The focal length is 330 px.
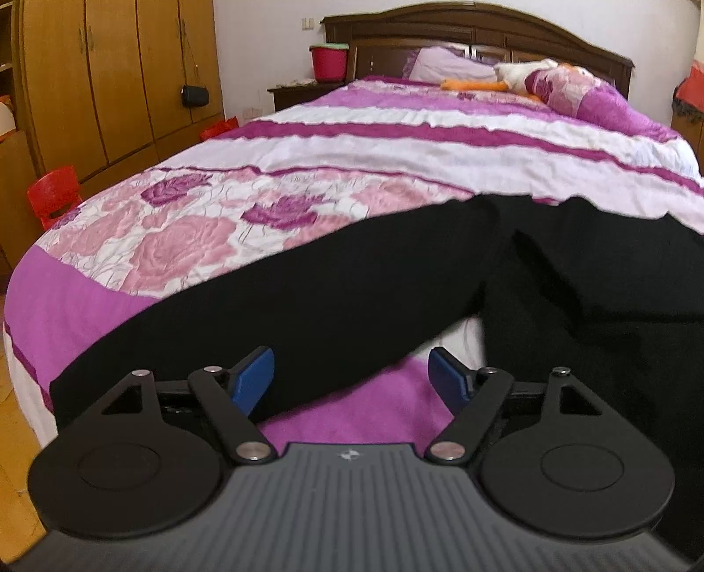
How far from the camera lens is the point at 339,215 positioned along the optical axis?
12.01 inches

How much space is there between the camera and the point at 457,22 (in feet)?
4.994

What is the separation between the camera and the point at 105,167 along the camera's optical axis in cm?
137.7

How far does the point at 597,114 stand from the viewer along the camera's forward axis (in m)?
0.800

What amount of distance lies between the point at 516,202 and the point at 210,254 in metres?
0.317

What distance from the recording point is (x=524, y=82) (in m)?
1.162

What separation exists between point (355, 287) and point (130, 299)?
0.191m

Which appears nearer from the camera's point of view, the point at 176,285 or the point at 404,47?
the point at 176,285

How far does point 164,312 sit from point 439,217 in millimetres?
244

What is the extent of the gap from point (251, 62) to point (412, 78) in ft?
4.120

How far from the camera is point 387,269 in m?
0.232

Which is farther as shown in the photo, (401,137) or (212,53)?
(212,53)

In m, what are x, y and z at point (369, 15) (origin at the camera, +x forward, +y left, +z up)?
(1.625, -0.119, 1.677)

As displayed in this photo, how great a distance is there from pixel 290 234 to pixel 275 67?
7.695 feet

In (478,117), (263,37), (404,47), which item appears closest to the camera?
(478,117)

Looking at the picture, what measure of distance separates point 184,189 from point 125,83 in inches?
67.52

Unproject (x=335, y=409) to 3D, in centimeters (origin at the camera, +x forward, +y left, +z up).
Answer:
(16.6, 0.8, -7.1)

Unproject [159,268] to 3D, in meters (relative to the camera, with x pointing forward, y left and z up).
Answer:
(0.261, 0.172, 0.007)

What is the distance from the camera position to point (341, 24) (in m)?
1.709

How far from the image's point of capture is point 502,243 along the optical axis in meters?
0.259

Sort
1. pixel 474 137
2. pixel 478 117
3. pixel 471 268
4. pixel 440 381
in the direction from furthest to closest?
pixel 478 117
pixel 474 137
pixel 471 268
pixel 440 381

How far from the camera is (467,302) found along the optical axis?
0.199 metres

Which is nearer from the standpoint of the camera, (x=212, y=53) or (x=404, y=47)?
(x=404, y=47)
